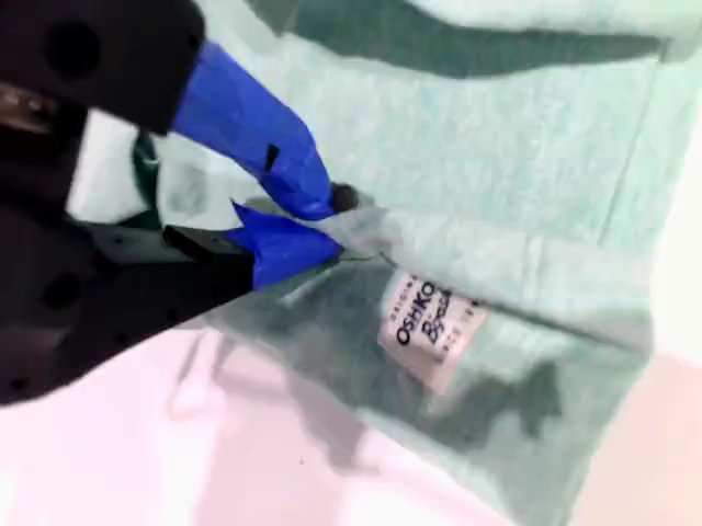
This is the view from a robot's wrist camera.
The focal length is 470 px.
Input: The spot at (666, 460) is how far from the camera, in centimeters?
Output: It's 8.9 centimeters away.
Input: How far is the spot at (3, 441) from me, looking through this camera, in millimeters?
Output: Roughly 209 millimeters.
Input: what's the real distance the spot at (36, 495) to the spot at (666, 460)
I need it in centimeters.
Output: Around 23.5 centimeters.
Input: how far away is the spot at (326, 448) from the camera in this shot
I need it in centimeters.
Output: The camera is 12.9 centimeters from the spot at (326, 448).
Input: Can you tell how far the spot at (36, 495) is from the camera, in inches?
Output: I'd say 8.0 inches.
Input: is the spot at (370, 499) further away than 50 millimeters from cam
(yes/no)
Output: Yes
